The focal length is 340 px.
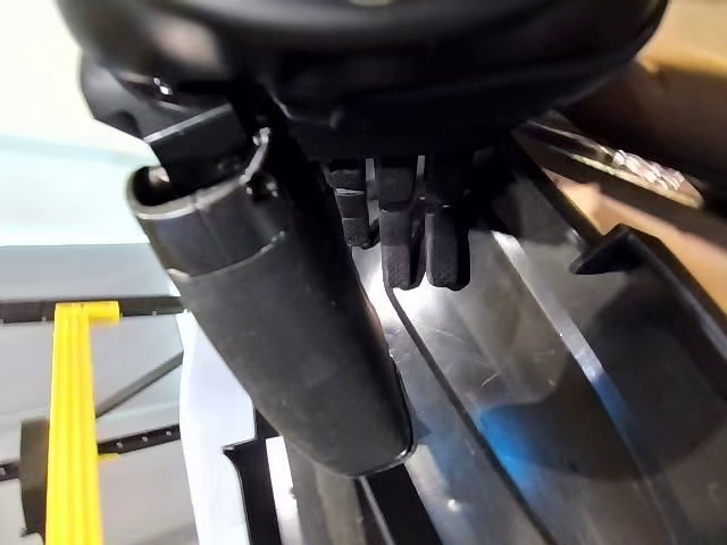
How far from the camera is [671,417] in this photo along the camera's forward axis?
96 mm

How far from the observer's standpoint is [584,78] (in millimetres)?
52

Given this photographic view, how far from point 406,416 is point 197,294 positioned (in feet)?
0.22

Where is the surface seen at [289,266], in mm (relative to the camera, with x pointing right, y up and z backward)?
(-13, 3, -61)

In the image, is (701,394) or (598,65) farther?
(701,394)

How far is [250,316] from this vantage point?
6.5cm

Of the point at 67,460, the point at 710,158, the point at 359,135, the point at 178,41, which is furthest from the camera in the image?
the point at 67,460

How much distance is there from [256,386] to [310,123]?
5.5cm

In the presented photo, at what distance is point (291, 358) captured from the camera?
71 millimetres

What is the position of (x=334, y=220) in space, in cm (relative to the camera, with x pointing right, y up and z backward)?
(-0.6, 1.3, -7.1)

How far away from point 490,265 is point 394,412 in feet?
0.23

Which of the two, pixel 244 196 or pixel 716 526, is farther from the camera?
pixel 716 526

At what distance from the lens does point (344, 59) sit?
4.7 cm

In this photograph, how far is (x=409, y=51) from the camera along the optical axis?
46mm

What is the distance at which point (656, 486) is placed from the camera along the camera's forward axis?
98 mm

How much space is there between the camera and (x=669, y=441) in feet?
0.31

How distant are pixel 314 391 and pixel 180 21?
0.222ft

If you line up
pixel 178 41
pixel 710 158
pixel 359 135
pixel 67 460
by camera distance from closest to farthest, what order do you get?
pixel 178 41, pixel 359 135, pixel 710 158, pixel 67 460

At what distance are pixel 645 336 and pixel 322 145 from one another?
0.343ft

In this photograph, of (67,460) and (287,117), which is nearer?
(287,117)

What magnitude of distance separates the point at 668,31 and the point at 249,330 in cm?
12.2

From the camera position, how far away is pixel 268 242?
0.06 m

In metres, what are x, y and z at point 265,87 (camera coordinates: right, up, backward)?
(-0.014, 0.029, -0.051)
